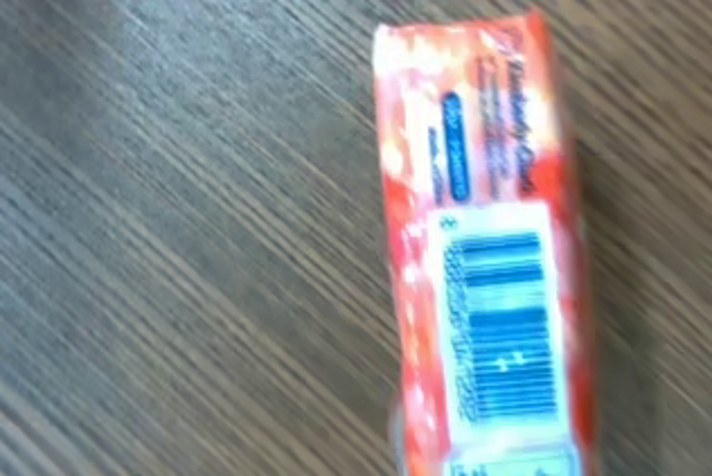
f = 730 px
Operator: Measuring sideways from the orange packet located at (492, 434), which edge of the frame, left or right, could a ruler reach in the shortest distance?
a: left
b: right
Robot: b
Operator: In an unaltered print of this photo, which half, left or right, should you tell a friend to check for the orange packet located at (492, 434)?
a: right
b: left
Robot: a
